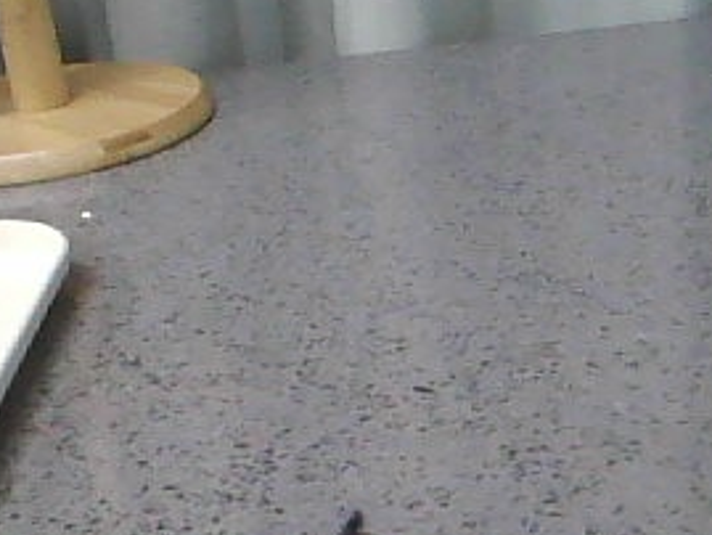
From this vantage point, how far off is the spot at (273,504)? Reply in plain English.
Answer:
294 mm, roughly.
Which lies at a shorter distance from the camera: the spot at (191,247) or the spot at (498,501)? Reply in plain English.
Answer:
The closer one is the spot at (498,501).
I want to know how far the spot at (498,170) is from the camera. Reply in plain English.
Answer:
I'd estimate 482 mm.
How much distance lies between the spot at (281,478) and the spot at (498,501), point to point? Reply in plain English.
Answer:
The distance is about 52 mm.
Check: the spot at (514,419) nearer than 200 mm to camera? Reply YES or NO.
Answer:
NO
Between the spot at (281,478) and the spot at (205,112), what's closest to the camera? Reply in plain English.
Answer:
The closer one is the spot at (281,478).
